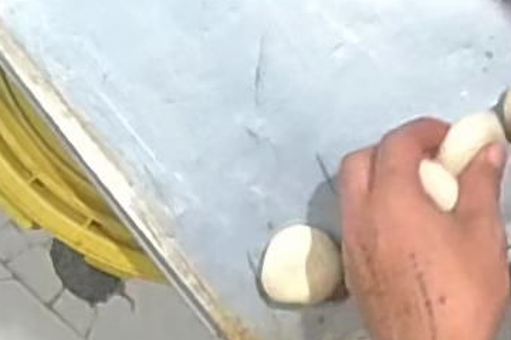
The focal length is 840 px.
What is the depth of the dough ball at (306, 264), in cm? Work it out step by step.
Edges: (259, 266), (342, 266)
Real size ≈ 5.4 cm
Size in the image = 342 - 259 = 83 px
Distance = focal length × real size / size in the image = 840 × 5.4 / 83 = 54.7 cm
